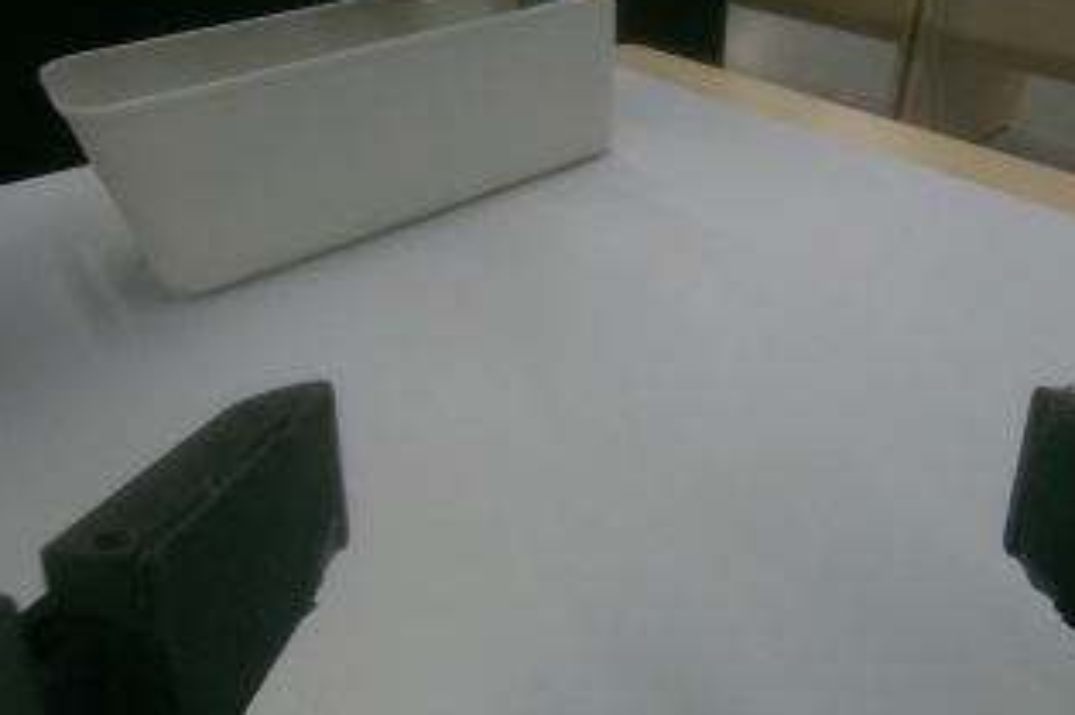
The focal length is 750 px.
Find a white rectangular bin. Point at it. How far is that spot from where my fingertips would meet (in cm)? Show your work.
Where the fingertips would meet: pixel (663, 406), depth ≈ 11.2 cm
White rectangular bin: pixel (289, 131), depth ≈ 33.6 cm
Ahead = object depth − fingertip depth = 33.6 − 11.2 = 22.4 cm
Right of the fingertips ≈ -15.2 cm
Down from the fingertips ≈ -11.1 cm
Distance = √(ahead² + right² + down²) = √(22.4² + (-15.2)² + (-11.1)²) = 29.3 cm
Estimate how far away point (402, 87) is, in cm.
35.6
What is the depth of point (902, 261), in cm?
35.1
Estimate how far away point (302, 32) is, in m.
0.416
